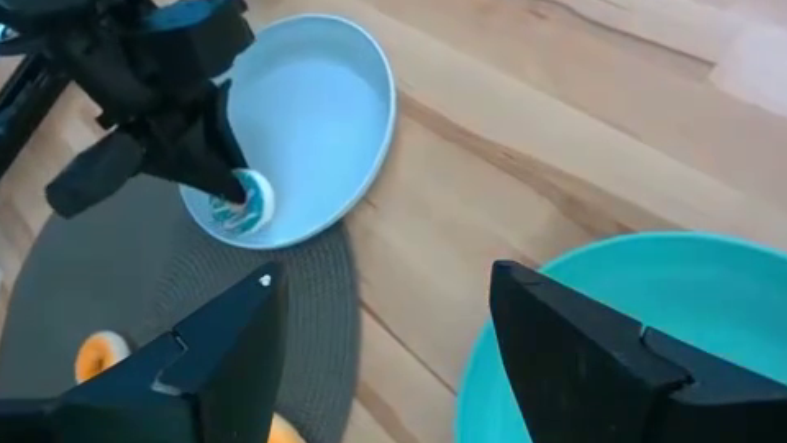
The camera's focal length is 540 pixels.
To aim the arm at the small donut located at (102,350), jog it 200 millimetres left and 196 millimetres down.
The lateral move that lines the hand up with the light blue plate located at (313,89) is 39 millimetres left.
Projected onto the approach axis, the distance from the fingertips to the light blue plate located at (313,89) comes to 315 millimetres.
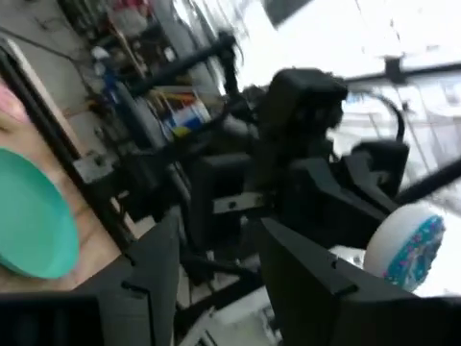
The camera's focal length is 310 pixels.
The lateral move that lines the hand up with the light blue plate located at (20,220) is 246 millimetres left.
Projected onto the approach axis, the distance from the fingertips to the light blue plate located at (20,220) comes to 273 millimetres.
